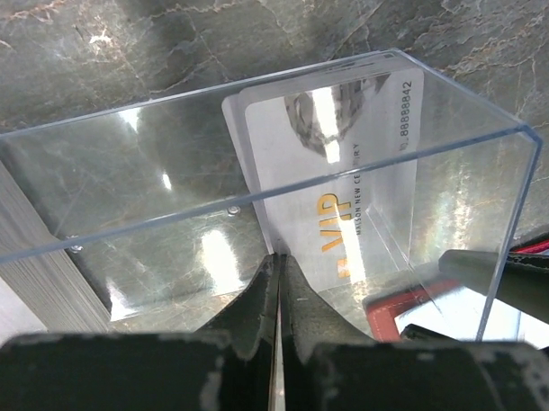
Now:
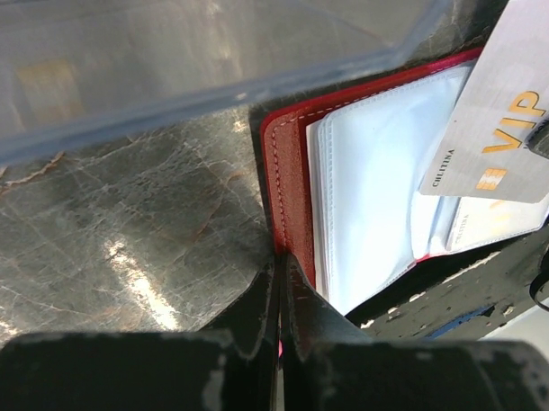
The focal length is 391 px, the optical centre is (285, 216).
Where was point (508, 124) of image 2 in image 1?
moved
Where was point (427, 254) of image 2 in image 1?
hidden
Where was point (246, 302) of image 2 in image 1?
on the gripper
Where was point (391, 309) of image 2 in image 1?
hidden
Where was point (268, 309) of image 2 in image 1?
on the gripper
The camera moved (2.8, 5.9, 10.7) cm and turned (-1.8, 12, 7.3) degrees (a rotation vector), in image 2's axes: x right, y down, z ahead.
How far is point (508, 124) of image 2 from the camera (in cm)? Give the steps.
In image 1: it moved, so can't triangulate
Depth ≈ 13.5 cm
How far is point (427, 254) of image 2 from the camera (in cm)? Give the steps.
In image 1: hidden, so can't triangulate
Depth ≈ 18.0 cm
